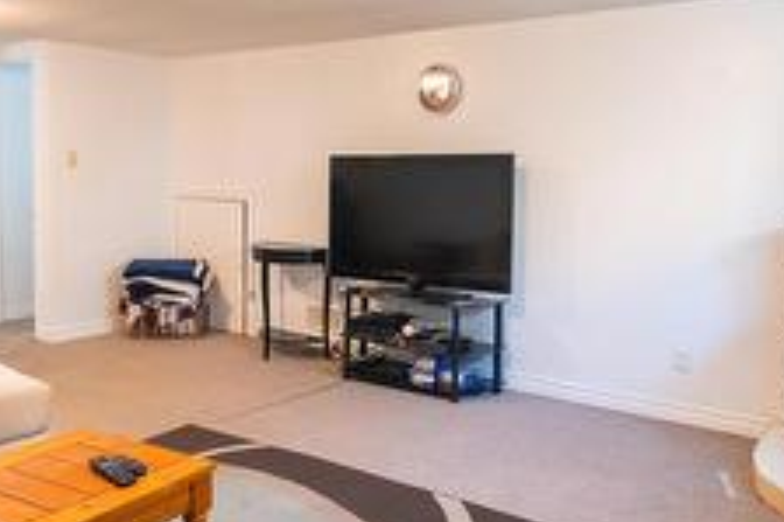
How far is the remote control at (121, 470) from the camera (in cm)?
202.1
